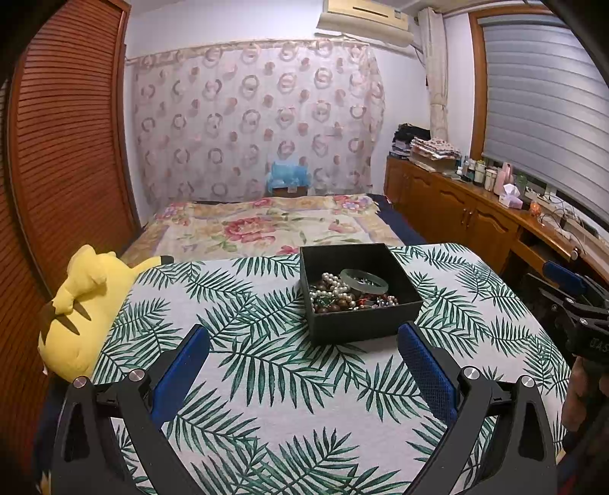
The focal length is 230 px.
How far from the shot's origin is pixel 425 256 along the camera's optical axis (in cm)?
41.4

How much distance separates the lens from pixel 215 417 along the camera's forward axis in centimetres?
17.6

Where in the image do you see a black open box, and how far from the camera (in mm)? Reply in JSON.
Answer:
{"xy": [365, 324], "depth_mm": 239}

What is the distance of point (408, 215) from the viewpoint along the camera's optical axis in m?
1.902

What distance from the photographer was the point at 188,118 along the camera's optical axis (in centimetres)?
156.7

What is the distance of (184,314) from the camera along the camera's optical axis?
28.5 cm

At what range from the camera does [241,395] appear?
201 mm

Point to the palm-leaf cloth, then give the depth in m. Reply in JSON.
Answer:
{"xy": [267, 381], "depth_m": 0.216}

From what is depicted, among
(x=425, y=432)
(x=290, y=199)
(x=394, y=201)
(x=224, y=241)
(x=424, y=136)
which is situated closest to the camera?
(x=425, y=432)

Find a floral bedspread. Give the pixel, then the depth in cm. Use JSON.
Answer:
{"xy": [263, 225], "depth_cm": 117.2}

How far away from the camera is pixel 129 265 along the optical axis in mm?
724

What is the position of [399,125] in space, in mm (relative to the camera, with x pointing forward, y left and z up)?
(1897, -936, 1321)

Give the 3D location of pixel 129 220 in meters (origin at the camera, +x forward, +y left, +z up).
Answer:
(1.007, 0.956, 0.213)

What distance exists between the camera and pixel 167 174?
5.856 ft

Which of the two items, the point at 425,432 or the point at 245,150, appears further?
the point at 245,150

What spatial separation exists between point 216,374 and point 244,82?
6.907ft

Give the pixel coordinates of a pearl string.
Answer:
(335, 289)

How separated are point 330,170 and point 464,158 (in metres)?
1.241

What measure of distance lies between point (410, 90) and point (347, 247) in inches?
92.37

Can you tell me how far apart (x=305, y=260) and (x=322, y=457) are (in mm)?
248

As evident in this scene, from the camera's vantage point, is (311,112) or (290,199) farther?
(311,112)

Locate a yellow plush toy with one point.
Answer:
(80, 316)

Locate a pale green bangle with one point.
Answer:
[364,280]
